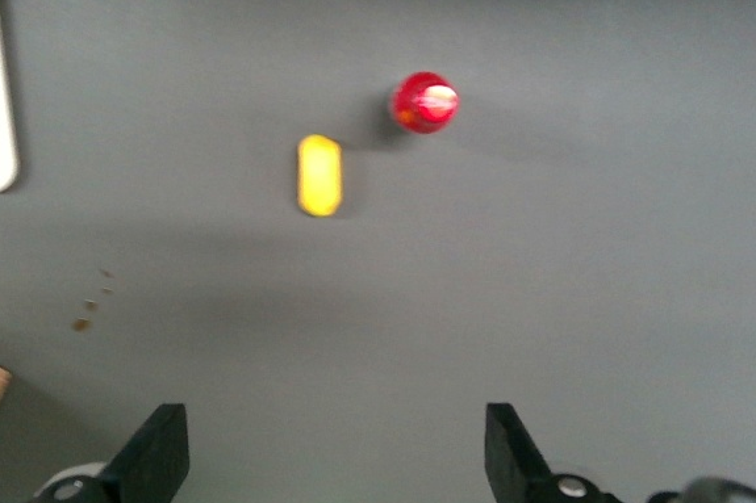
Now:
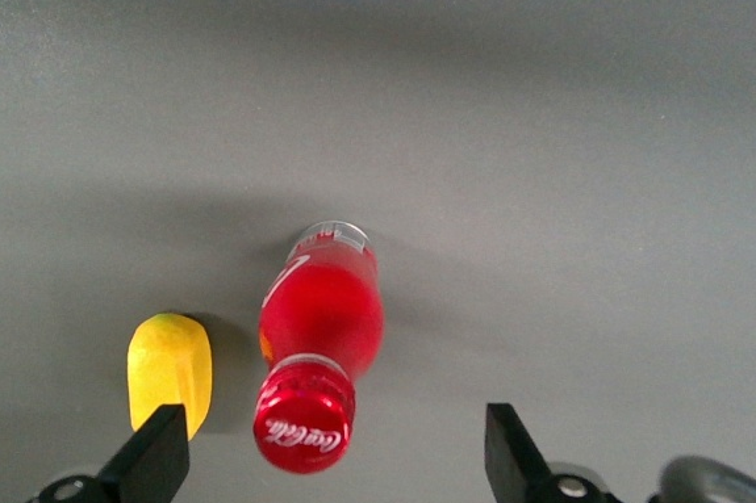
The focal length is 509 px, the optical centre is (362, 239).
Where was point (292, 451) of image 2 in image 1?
[420, 111]
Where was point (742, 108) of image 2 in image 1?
[646, 4]
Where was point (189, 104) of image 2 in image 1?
[321, 11]
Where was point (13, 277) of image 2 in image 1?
[217, 120]
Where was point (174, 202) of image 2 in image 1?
[311, 71]
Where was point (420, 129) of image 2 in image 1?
[454, 22]
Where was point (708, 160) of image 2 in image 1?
[627, 37]
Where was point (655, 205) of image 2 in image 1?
[596, 66]
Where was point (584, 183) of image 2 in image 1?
[552, 53]
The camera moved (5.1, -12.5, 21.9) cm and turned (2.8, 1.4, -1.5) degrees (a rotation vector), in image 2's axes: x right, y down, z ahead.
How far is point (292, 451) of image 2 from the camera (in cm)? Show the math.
Same point in image 1: (420, 111)
Lens distortion: small
With the camera's turn undone = (420, 111) rotated by (-2.8, -1.4, 1.5) degrees = (410, 139)
Parallax in y = 139 - 451 = -312 px
Pixels from centre = 139 - 239 = -100 px
Depth = (focal length · move down - pixels from centre · move ahead) / parallax = (509 · (-12.5) - (-100) · 21.9) / (-312) = (-6362.5 - (-2190)) / (-312) = -4172.5 / (-312) = 13.4 cm
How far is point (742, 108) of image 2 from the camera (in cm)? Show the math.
Same point in image 1: (646, 4)
Lens distortion: small
With the camera's turn undone = (646, 4) rotated by (-2.8, -1.4, 1.5) degrees = (630, 43)
Parallax in x = 630 - 742 = -112 px
Pixels from centre = 630 - 362 = 268 px
Depth = (focal length · move right - pixels from centre · move ahead) / parallax = (509 · 5.1 - 268 · 21.9) / (-112) = (2595.9 - 5869.2) / (-112) = -3273.3 / (-112) = 29.2 cm
